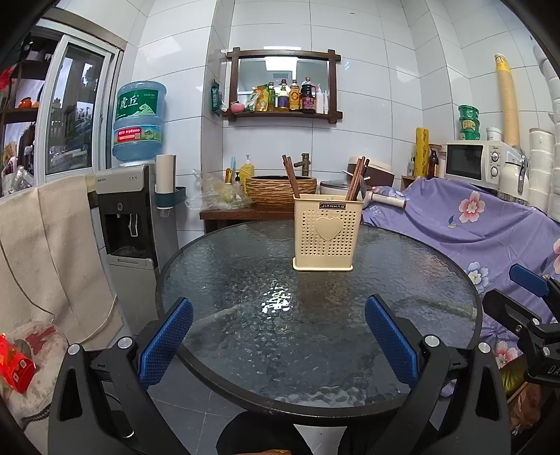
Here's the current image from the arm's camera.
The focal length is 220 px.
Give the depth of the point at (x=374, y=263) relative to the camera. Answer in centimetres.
49.7 centimetres.
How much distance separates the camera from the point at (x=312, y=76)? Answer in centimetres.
117.1 centimetres.
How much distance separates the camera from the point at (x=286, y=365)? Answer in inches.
9.0 inches.
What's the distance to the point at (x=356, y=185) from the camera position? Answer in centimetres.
45.5 centimetres.
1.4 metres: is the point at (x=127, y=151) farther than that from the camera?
No.
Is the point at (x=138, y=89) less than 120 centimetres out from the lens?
Yes.
